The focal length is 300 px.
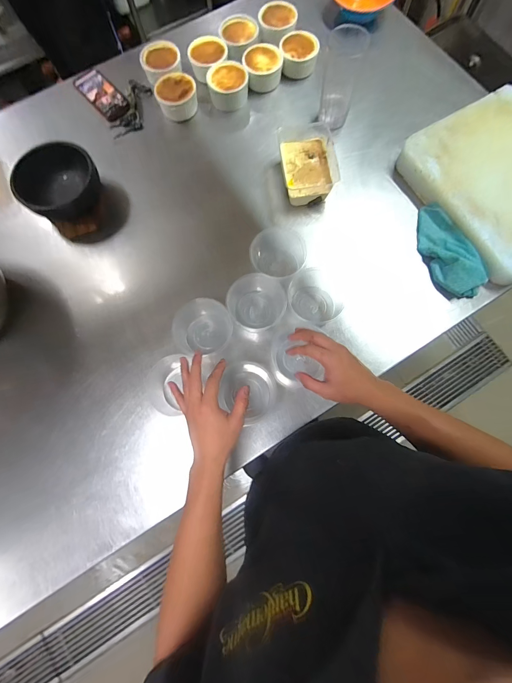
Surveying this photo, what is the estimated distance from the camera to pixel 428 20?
1.70 metres

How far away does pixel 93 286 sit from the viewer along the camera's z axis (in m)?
0.65

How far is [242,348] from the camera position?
0.62 m

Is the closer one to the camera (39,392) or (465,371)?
(39,392)

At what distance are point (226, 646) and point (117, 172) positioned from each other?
894mm

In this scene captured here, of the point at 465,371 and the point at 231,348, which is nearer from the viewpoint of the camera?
the point at 231,348

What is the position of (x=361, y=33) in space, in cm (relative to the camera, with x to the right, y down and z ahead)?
(21.6, -62.8, 60.4)

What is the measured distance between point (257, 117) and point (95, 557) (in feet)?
3.47

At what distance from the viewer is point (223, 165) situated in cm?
73.6

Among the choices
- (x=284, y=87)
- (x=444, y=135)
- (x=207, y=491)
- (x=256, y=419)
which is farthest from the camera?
(x=284, y=87)

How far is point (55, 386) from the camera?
0.63 m

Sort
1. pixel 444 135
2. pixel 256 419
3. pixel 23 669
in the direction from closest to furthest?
pixel 256 419
pixel 444 135
pixel 23 669

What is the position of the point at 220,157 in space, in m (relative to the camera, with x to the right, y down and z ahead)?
(-0.089, -0.463, 0.744)

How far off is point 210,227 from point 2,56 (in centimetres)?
176.3

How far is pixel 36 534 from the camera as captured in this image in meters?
0.55

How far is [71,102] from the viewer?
0.77 metres

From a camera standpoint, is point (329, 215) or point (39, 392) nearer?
point (39, 392)

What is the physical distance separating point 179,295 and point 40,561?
56.7 cm

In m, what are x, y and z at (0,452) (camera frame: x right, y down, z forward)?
(-0.511, 0.223, 0.593)

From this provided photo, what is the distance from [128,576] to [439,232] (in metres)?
1.75

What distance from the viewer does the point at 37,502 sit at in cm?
56.5

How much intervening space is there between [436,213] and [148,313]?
0.67 m

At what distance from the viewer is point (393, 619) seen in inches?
7.01
